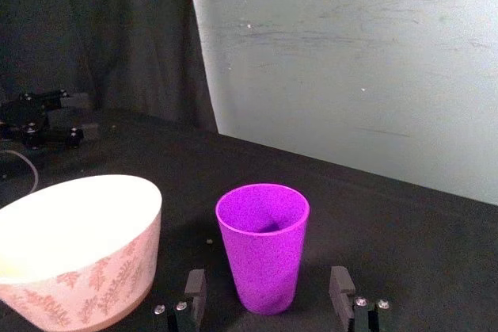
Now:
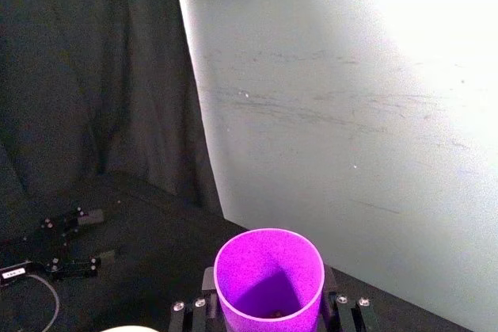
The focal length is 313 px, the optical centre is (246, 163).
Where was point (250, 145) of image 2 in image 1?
[253, 82]
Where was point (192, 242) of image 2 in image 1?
[186, 151]
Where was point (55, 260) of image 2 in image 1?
[32, 124]
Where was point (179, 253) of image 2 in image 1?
[171, 160]
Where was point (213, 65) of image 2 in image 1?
out of view
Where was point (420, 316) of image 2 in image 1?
[434, 196]
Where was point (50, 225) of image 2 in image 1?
[29, 98]
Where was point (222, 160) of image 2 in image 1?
[224, 104]
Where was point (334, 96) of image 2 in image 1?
[341, 10]
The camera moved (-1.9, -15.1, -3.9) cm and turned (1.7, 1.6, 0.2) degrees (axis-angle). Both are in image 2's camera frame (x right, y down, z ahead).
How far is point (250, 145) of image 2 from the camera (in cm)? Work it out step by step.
Same point in image 1: (253, 82)
Lens distortion: small
Without the rotation = (253, 82) rotated by (-1.7, -1.6, -0.2) degrees = (244, 92)
Disparity in y = 92 - 145 = -53 px
Pixels from centre = 92 - 163 = -71 px
Depth = (focal length · move down - pixels from centre · move ahead) / disparity = (313 · (-15.1) - (-71) · (-3.9)) / (-53) = (-4726.3 - 276.9) / (-53) = -5003.2 / (-53) = 94.4 cm
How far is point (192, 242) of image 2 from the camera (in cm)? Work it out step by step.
Same point in image 1: (186, 151)
Lens distortion: small
Without the rotation = (186, 151) rotated by (-1.7, -1.6, -0.2) degrees = (177, 160)
Disparity in y = 160 - 242 = -82 px
Pixels from centre = 160 - 163 = -3 px
Depth = (focal length · move down - pixels from centre · move ahead) / disparity = (313 · (-15.1) - (-3) · (-3.9)) / (-82) = (-4726.3 - 11.7) / (-82) = -4738 / (-82) = 57.8 cm
